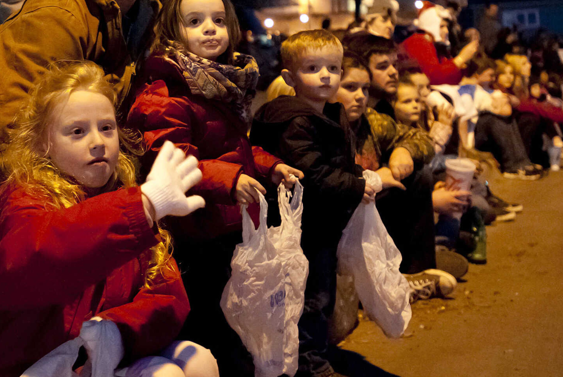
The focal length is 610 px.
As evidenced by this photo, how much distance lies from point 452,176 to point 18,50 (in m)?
2.84

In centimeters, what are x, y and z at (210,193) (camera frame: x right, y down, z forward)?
(-25, 2, 213)

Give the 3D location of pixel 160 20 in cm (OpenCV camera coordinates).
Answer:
(-48, -67, 241)

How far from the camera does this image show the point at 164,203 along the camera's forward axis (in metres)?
1.53

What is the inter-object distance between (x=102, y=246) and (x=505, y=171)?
20.0ft

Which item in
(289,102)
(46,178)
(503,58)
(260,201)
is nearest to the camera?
(46,178)

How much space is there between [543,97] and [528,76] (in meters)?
0.34

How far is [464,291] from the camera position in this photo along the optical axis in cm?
373

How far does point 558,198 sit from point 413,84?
2.86 m

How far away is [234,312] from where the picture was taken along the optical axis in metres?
2.21

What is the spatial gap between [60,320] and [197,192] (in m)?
0.67

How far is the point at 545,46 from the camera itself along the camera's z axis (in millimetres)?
10077

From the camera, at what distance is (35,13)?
2179mm

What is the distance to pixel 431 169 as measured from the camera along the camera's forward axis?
3.69 metres

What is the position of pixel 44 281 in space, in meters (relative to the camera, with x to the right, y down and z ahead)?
(-0.59, 0.23, 1.50)

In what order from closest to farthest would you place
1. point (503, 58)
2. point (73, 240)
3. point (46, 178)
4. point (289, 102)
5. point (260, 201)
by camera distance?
point (73, 240) < point (46, 178) < point (260, 201) < point (289, 102) < point (503, 58)

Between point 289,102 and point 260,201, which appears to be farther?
point 289,102

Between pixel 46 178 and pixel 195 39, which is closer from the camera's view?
pixel 46 178

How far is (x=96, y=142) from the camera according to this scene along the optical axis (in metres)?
1.74

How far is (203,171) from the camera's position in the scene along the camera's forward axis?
2144mm

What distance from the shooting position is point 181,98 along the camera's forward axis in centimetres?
221

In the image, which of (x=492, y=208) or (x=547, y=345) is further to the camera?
(x=492, y=208)

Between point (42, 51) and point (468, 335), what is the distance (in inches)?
94.7
